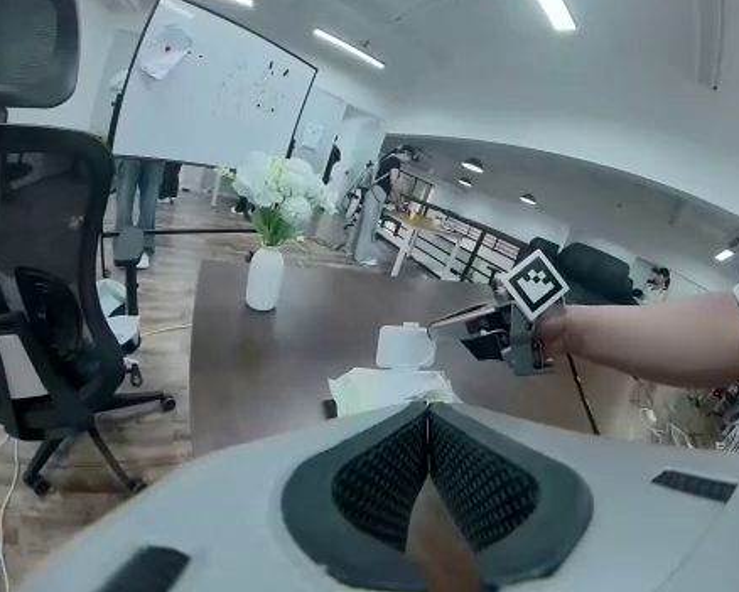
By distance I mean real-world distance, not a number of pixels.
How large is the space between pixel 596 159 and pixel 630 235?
1.771 meters

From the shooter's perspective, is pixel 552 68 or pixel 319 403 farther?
pixel 552 68

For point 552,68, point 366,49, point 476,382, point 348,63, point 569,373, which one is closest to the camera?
point 476,382

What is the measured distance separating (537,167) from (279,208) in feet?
15.851

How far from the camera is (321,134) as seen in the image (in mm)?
4625

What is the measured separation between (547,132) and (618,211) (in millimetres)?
1842

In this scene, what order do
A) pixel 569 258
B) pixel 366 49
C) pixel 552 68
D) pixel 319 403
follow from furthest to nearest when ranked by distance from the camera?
pixel 366 49 > pixel 552 68 > pixel 569 258 > pixel 319 403

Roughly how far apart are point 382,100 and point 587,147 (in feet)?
13.498

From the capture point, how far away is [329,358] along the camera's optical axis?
0.441m

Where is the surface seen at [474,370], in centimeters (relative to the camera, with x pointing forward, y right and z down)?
(51.2, 22.3, 16.6)

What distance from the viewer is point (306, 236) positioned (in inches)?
150.01

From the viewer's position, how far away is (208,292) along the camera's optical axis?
49.7 cm

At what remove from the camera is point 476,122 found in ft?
9.839

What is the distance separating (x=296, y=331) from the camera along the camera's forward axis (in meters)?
0.480

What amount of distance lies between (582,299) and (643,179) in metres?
2.123

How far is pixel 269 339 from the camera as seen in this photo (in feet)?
1.432

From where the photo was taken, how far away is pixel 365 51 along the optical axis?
2995 millimetres

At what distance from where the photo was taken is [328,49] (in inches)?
147.66

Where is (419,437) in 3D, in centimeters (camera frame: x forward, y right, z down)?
(9.6, 1.8, 5.8)

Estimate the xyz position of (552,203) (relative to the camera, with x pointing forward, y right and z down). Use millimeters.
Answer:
(3393, 3031, -1561)

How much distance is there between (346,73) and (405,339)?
5.788 m

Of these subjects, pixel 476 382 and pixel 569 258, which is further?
pixel 569 258

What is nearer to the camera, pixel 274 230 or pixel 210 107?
pixel 274 230
